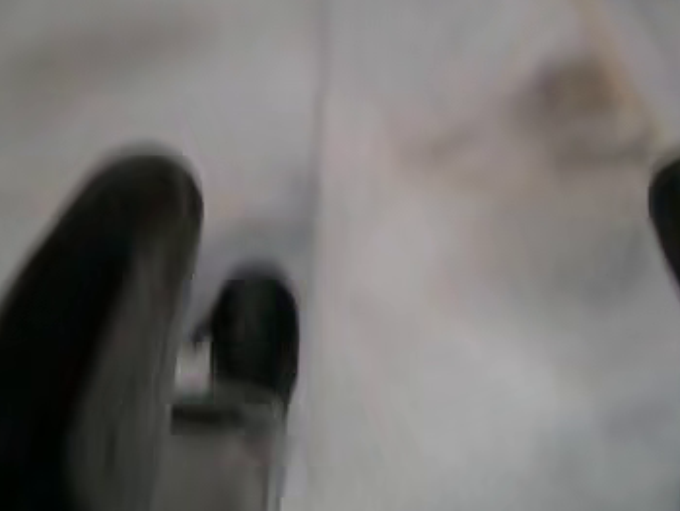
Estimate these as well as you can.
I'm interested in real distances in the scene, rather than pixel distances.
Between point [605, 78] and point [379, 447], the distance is thirty-six centimetres.
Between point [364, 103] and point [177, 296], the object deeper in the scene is point [364, 103].
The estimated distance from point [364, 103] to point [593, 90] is nineteen centimetres.
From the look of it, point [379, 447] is sixty-seven centimetres from the camera.
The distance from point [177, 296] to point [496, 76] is sixty centimetres.
